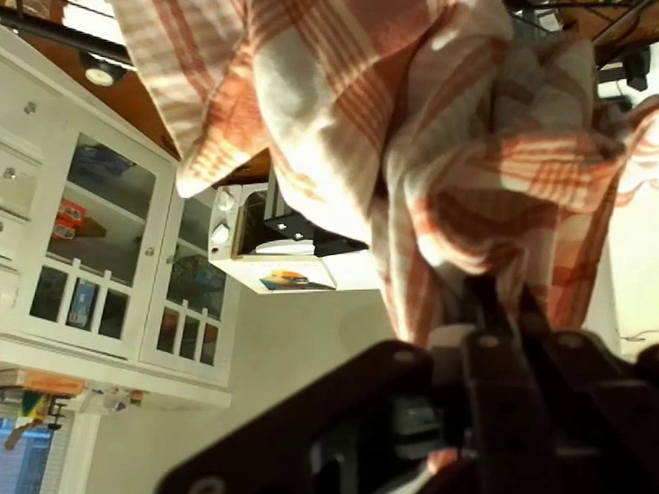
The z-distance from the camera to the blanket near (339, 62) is 183 mm.
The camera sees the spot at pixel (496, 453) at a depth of 84 mm.
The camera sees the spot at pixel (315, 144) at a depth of 184 mm.
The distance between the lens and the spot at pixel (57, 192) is 2210 mm.
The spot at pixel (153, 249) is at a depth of 2597 mm.
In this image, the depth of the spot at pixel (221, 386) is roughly 2810 mm.
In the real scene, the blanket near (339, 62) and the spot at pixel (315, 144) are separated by 26 mm, point to point.
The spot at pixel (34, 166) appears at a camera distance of 2155 mm.
